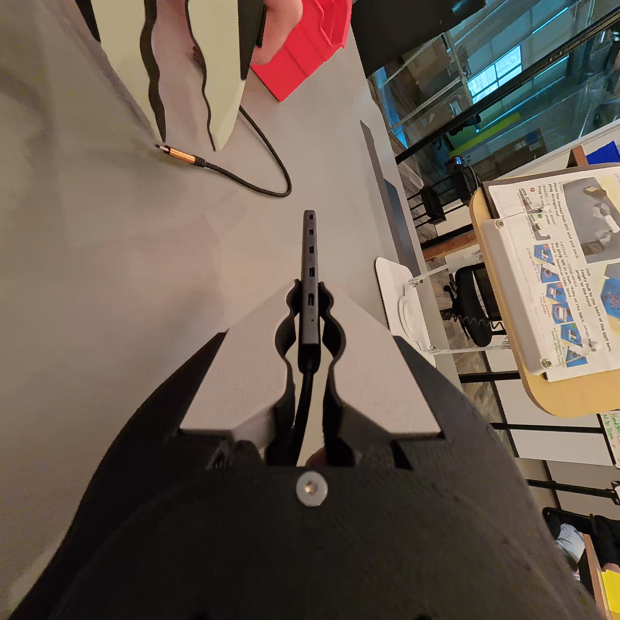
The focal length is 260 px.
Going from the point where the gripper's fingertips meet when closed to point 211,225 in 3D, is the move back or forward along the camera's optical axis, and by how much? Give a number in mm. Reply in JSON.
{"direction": "forward", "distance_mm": 76}

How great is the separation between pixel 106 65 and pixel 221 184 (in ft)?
0.35

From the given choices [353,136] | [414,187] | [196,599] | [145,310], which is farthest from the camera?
[414,187]

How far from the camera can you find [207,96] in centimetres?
17.2

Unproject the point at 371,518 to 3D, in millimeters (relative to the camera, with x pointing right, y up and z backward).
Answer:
(11, -37, -46)

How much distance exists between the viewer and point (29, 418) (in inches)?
4.88

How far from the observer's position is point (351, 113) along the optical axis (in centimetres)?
56.2

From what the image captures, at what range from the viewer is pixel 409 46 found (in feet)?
2.95

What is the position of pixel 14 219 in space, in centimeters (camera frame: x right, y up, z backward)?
(-15.7, 4.8, -13.8)

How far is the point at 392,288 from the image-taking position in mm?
473

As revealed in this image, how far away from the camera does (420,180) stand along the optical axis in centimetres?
398.9

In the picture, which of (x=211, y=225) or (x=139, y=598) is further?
(x=211, y=225)

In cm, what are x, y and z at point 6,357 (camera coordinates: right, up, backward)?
(-14.4, -2.3, -12.4)

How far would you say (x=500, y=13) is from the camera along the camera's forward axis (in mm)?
4330

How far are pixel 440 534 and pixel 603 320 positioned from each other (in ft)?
1.59

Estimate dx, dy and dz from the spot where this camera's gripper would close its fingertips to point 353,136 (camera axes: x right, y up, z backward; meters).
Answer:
(0.088, 0.340, -0.379)

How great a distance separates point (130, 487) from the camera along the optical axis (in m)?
0.05

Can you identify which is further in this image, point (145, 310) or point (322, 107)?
point (322, 107)

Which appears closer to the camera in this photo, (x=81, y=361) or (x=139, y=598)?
(x=139, y=598)

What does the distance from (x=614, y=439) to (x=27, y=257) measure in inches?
68.82

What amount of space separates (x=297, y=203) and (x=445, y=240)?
6.273 ft

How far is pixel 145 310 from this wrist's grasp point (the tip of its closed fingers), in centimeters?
11.3

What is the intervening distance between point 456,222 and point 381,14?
3319 millimetres

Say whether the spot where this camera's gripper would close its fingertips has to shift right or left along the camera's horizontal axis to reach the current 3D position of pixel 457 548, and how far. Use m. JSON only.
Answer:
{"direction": "right", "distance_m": 0.024}

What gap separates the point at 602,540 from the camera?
1953 millimetres

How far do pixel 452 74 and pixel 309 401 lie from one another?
5.92 metres

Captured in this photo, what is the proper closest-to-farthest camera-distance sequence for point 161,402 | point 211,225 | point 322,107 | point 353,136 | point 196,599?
point 196,599 < point 161,402 < point 211,225 < point 322,107 < point 353,136
